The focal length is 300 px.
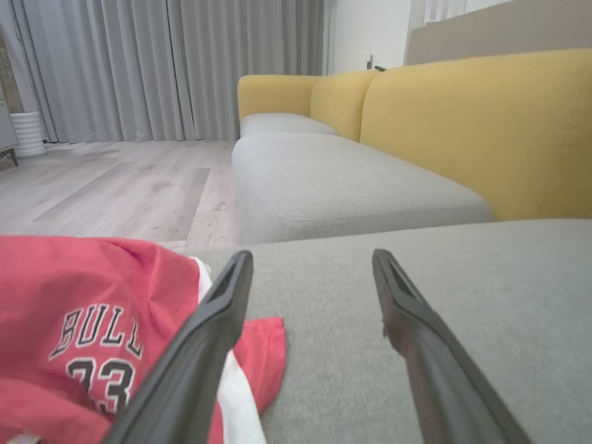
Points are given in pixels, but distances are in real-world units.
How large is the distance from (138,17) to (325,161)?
3.15 m

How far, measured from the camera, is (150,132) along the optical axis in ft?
10.97

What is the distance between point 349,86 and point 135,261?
1.75 meters

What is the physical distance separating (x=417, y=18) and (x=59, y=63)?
325.3cm

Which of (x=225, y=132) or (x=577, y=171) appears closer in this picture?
(x=577, y=171)

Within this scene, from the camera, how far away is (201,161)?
2.47 m

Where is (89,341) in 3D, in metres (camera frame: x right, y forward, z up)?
(-0.106, 0.154, -0.062)

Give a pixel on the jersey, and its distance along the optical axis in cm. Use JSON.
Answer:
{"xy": [8, 309], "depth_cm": 14.1}

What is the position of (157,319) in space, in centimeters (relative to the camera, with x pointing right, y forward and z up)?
(-8.7, 18.9, -6.2)

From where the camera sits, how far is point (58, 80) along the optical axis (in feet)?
9.85

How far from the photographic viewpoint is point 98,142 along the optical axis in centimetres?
321.1

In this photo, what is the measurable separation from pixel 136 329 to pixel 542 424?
0.840ft

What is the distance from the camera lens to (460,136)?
2.835ft

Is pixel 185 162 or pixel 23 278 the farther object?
pixel 185 162

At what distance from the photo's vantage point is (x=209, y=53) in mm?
3171

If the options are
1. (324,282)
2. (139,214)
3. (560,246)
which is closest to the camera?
(324,282)

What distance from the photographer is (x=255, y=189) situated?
2.579ft

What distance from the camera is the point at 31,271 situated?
6.21 inches
